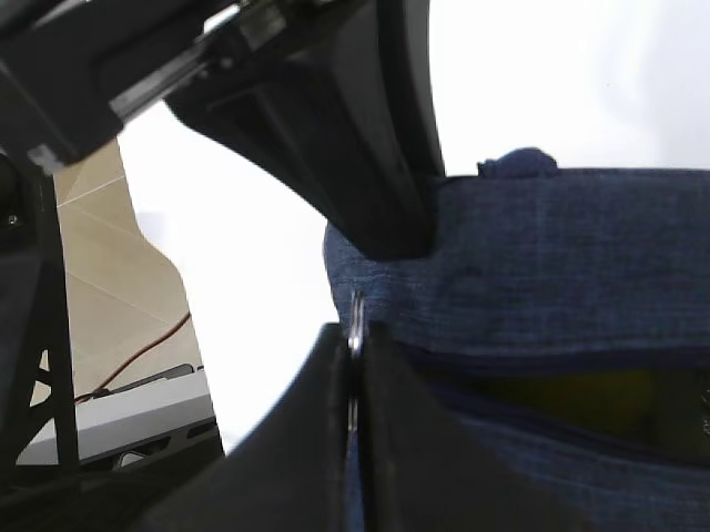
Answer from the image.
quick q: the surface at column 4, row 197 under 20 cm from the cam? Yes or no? no
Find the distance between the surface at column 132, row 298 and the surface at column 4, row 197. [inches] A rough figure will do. about 42 in
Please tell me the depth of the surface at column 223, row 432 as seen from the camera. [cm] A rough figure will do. about 38 cm
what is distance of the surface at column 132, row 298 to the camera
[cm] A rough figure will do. about 142 cm
